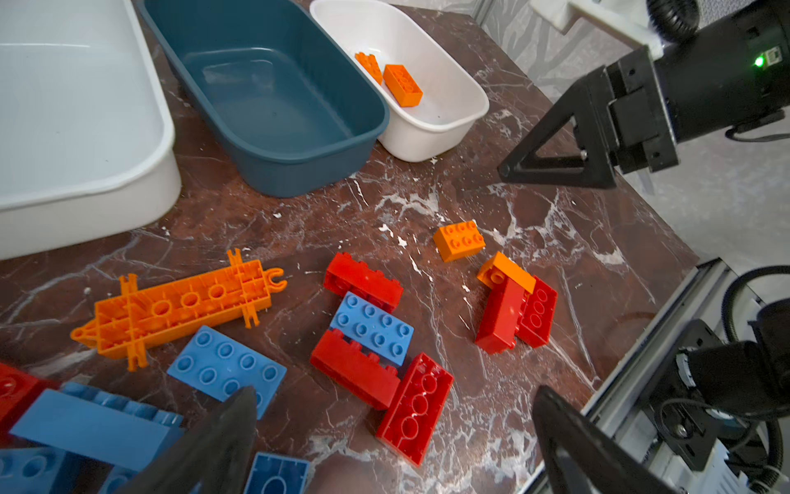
Dragging both straight at the camera, does the glossy studded orange brick at 459,241 reach it before the light blue brick at 278,474?
No
In 'from the camera, the glossy studded orange brick at 459,241 is on the ___ of the light blue brick at 278,474', which option is correct, left or right?
Right
Sweeping your eyes across the image from right to left, which do you reach first, the light blue brick at 278,474 or the glossy studded orange brick at 459,241?
The glossy studded orange brick
